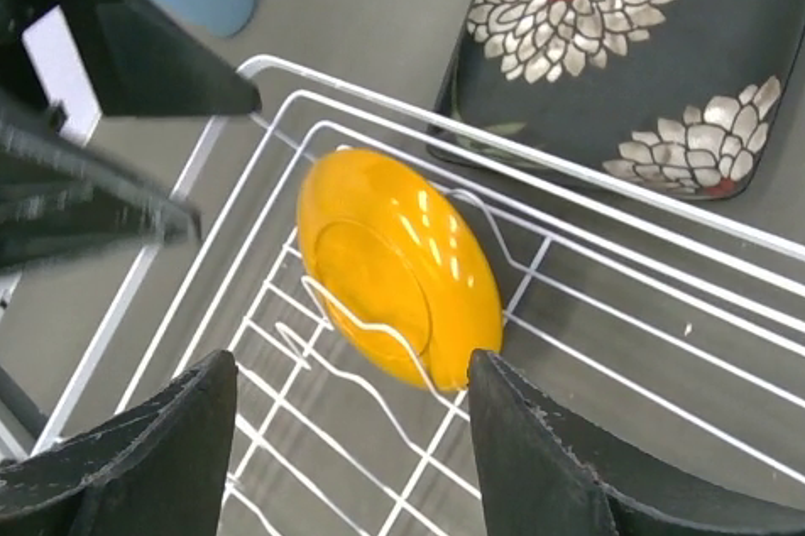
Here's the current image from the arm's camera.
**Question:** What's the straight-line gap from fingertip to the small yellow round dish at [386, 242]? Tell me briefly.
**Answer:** Something like 18.3 cm.

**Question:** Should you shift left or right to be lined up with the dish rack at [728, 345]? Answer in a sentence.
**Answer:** I'd say right.

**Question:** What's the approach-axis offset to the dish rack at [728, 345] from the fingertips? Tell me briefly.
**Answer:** 10.4 cm or so.

